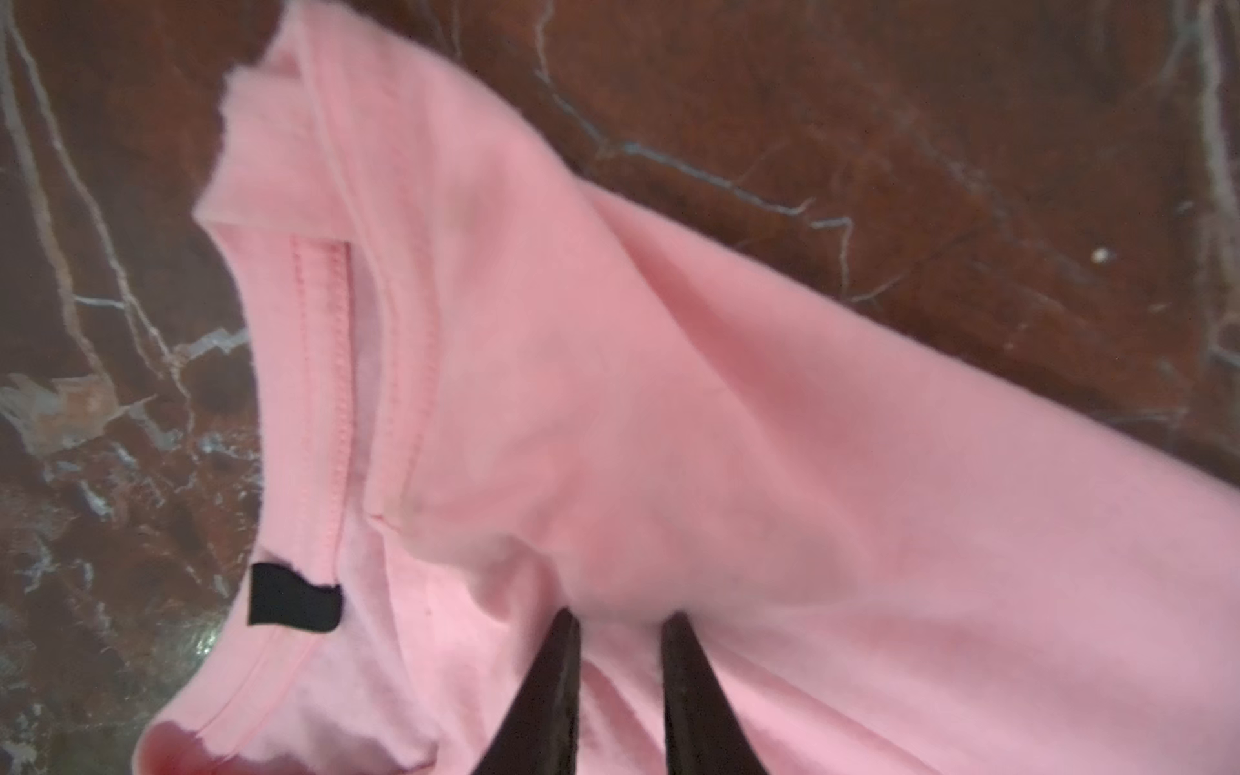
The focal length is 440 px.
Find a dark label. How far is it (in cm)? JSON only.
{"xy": [294, 608], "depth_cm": 10.8}
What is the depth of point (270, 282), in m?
0.088
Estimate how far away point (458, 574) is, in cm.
9.7
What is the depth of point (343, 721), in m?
0.117
